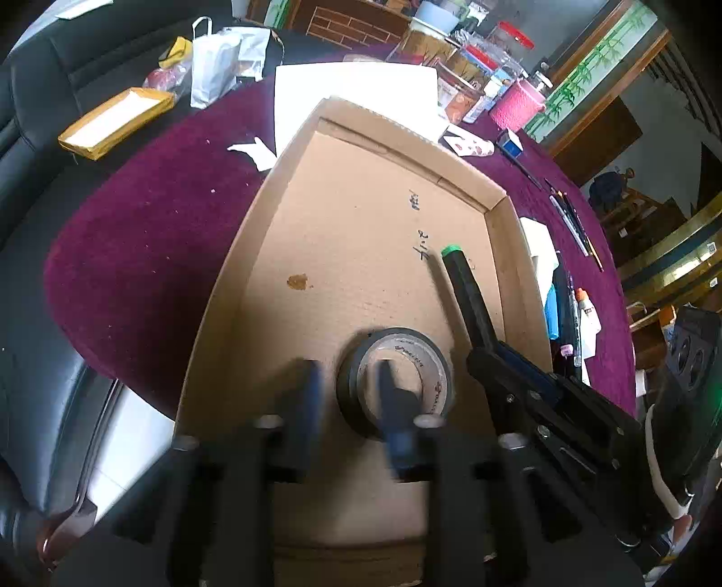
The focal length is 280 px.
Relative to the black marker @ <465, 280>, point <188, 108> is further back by 42 cm.
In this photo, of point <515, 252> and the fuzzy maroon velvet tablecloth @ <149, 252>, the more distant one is point <515, 252>.
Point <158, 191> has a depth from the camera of 14 cm.
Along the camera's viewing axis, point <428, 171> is 23 cm out.
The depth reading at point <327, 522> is 10 cm.
